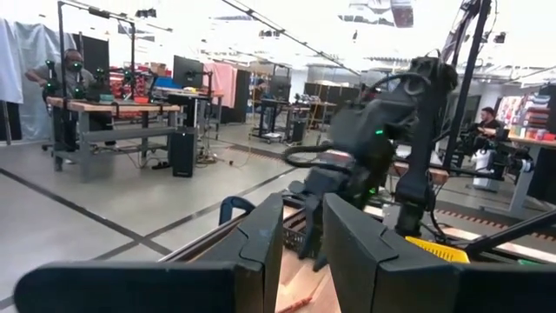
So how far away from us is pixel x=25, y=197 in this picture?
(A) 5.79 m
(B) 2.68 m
(B) 2.68 m
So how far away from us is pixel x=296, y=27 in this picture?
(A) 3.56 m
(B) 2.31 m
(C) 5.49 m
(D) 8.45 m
(C) 5.49 m
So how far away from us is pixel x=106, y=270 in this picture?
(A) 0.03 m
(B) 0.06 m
(A) 0.03 m
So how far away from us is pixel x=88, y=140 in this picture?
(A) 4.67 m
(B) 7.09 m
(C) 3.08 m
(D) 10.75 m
(C) 3.08 m
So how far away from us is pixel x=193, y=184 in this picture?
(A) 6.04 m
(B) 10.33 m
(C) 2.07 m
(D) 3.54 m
(D) 3.54 m
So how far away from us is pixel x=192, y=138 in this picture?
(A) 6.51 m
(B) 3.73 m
(B) 3.73 m
